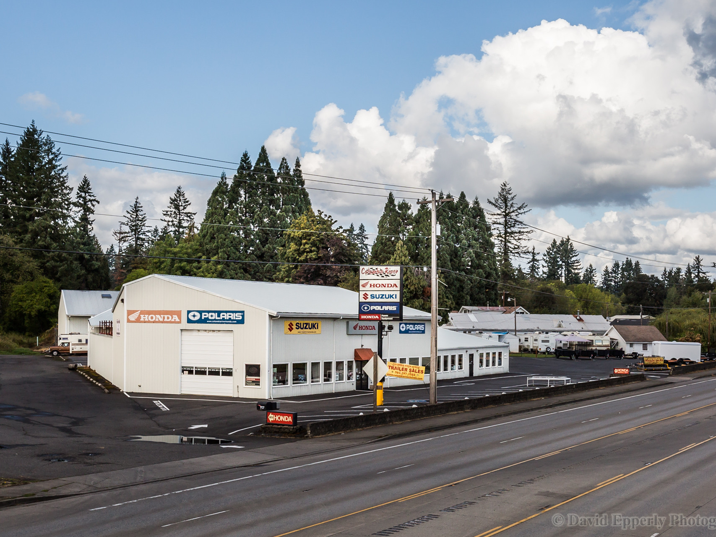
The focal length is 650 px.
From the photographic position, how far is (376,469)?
783 inches

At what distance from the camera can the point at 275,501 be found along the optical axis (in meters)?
15.5

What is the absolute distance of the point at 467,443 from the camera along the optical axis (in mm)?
24941

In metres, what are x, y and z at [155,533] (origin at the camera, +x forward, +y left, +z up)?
(12.75, 3.99, -5.22)

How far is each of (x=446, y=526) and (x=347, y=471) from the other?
6720mm

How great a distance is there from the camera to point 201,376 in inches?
1560

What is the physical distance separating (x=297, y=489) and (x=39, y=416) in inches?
761

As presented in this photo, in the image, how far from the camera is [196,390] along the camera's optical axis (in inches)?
1564

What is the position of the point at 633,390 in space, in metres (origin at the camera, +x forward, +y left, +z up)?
(47.22, -20.24, -8.98)

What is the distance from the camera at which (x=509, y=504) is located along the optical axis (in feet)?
49.5

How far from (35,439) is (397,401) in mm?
20451

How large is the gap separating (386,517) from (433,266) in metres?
19.8

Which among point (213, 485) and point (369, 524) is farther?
point (213, 485)

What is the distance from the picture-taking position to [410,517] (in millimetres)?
13953

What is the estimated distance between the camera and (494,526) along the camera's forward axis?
13.2m

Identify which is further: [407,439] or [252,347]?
[252,347]

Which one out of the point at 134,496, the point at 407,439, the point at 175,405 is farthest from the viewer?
the point at 175,405

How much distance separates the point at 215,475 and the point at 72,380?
33.1 meters

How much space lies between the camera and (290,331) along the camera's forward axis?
3893 centimetres

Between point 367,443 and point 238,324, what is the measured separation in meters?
15.7

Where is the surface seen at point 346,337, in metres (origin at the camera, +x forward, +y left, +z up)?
(43.54, 0.76, -4.64)

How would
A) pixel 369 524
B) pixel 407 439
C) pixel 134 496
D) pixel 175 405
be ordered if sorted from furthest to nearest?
pixel 175 405
pixel 407 439
pixel 134 496
pixel 369 524
